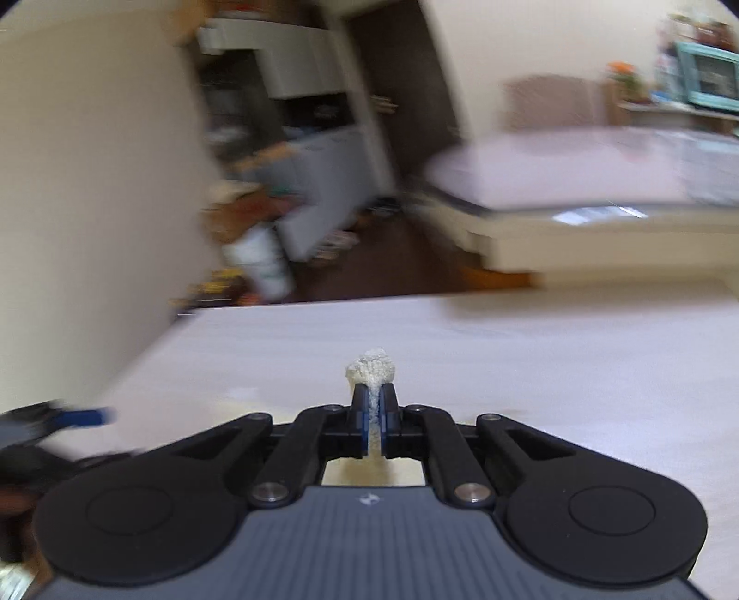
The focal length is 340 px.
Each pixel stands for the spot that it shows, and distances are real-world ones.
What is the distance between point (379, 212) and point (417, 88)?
4.232 ft

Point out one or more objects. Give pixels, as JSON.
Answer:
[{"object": "towel", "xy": [370, 365]}]

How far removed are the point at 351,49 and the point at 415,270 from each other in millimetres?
2521

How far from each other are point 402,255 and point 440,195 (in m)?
1.85

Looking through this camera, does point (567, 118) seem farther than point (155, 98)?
No

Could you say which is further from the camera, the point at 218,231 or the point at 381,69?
the point at 381,69

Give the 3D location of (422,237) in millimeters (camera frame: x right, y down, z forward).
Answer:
(345, -521, 2317)

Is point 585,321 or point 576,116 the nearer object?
point 585,321

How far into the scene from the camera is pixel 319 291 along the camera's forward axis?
2.05 m

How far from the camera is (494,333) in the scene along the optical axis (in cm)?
27.8

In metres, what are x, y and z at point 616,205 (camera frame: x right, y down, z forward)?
(0.210, -0.093, 0.231)

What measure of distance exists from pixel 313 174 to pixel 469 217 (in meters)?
2.38

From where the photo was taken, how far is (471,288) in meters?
0.36

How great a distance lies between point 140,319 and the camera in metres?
1.60

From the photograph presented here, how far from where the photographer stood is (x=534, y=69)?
1.17 m

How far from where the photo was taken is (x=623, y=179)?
0.27 m

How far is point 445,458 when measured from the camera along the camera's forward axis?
6.8cm

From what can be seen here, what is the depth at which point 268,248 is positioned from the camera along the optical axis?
2.09 meters
